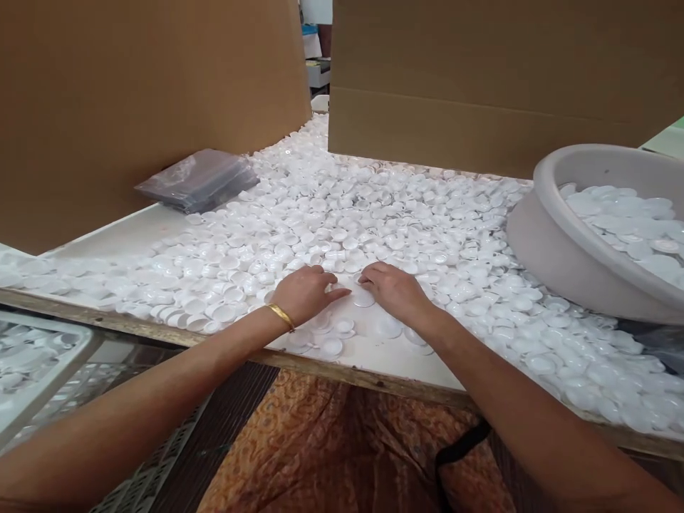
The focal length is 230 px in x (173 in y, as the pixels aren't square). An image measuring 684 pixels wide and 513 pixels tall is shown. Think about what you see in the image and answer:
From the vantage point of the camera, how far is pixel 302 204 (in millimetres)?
508

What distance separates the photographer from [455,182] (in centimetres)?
51.7

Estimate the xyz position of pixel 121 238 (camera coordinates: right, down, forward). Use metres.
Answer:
(-0.454, -0.048, 0.469)

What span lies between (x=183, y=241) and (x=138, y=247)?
0.089 metres

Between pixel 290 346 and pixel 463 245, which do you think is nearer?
pixel 290 346

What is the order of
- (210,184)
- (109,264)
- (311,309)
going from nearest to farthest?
(311,309) < (109,264) < (210,184)

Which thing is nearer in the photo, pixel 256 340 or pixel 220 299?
pixel 256 340

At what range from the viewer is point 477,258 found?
0.422m

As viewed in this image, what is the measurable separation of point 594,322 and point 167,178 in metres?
0.831

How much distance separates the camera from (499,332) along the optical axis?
335 mm

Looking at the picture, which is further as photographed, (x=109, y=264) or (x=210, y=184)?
(x=210, y=184)

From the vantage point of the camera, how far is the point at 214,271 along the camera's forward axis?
39.1 centimetres

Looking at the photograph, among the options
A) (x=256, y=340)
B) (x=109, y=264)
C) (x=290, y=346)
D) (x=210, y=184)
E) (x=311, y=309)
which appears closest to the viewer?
(x=256, y=340)

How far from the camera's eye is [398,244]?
0.446 meters

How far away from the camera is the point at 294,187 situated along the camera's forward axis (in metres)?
0.530

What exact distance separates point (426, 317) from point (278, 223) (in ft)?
1.173

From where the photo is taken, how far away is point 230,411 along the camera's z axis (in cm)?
81.2

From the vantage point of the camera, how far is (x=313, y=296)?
28.4 centimetres

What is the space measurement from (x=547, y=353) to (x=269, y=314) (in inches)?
15.42

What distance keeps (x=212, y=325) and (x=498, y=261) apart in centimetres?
48.5

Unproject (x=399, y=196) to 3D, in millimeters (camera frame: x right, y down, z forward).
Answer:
(128, -179, 499)

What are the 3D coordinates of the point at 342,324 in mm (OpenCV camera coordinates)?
(2, 136, 341)

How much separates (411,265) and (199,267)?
1.204ft
